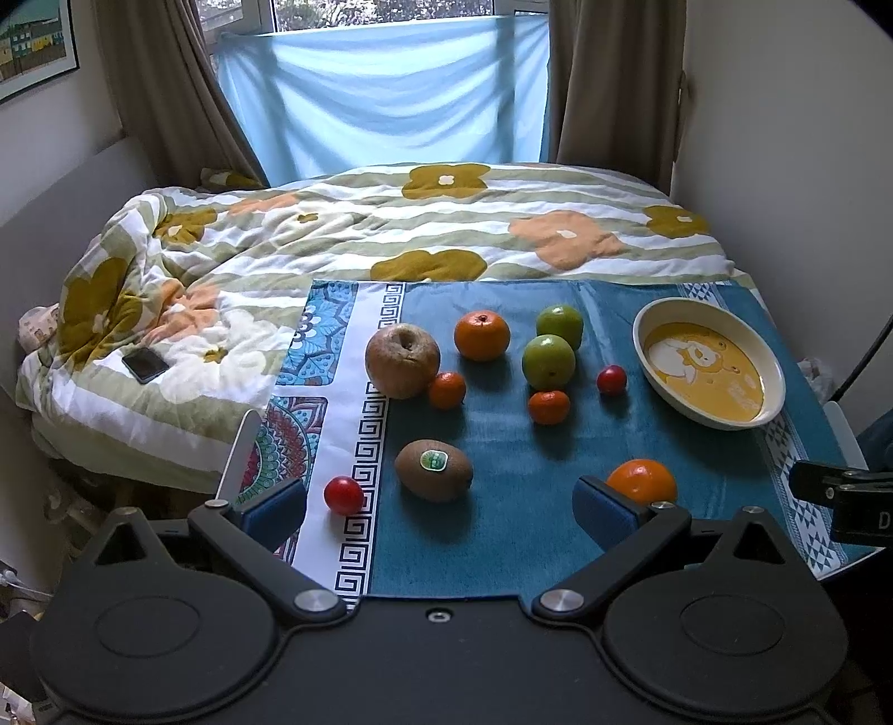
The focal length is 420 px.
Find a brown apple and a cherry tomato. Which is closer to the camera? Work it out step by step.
Brown apple: at (401, 353), depth ≈ 36.7 cm
Cherry tomato: at (342, 494), depth ≈ 31.7 cm
Compare the depths: 31.7 < 36.7
Answer: cherry tomato
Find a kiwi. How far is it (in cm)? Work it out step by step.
Position in the image: (432, 469)
Edges: (397, 456), (470, 485)
Apparent span = √((470 − 397)² + (485 − 456)²) = 79 px
Actual span ≈ 6.2 cm
Depth = focal length × actual span ÷ apparent span = 420 × 6.2 ÷ 79 = 33.0 cm
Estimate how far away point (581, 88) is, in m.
1.145
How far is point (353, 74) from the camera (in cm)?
124.1
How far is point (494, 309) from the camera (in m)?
0.494
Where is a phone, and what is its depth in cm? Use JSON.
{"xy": [140, 361], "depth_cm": 74.5}
